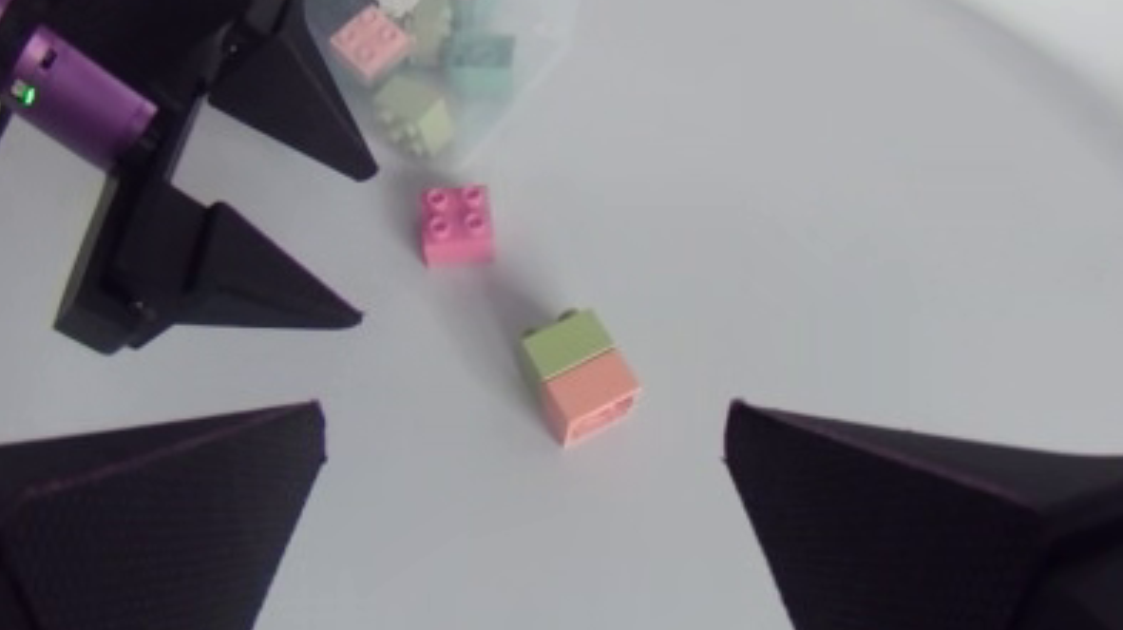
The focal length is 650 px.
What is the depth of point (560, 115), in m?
0.354
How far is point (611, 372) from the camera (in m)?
0.239
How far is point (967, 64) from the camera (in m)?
0.411
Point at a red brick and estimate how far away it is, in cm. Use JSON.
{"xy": [454, 223], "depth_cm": 28.9}
